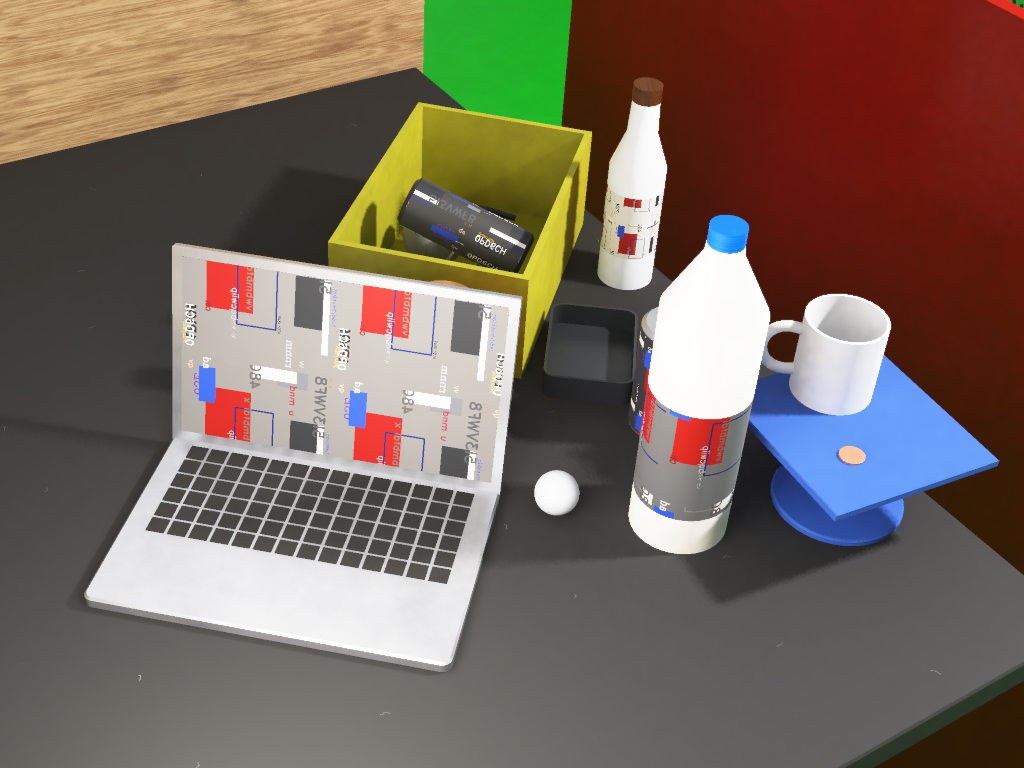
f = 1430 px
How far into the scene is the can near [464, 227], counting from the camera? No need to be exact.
About 5 feet
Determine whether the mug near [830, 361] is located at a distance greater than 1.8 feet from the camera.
Yes
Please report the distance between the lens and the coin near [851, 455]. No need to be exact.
About 4 feet
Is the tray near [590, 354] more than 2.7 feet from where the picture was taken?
Yes
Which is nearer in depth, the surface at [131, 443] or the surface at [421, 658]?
The surface at [421, 658]
